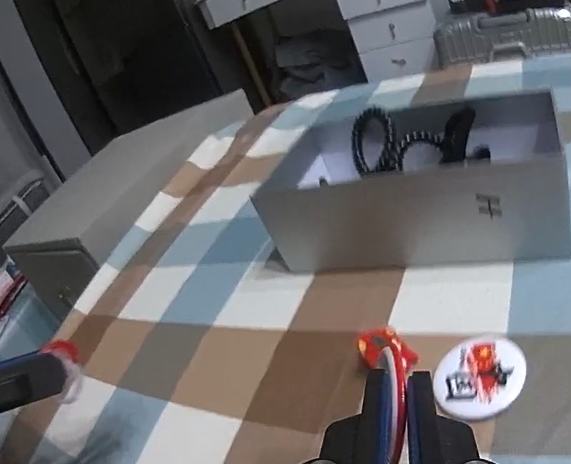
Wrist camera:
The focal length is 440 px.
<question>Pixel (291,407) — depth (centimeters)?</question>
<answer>20.9 cm</answer>
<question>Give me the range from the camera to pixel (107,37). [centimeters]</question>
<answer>207.2 cm</answer>
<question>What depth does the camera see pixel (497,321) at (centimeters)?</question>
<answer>19.1 cm</answer>
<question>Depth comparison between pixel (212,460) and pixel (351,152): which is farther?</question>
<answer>Pixel (351,152)</answer>
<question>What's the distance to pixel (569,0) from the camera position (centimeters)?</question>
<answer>119.9 cm</answer>
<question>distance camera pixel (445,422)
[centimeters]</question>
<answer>8.7 cm</answer>
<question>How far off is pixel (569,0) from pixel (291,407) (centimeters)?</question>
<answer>169.3 cm</answer>
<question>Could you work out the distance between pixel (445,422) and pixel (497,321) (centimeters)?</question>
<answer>12.3 cm</answer>
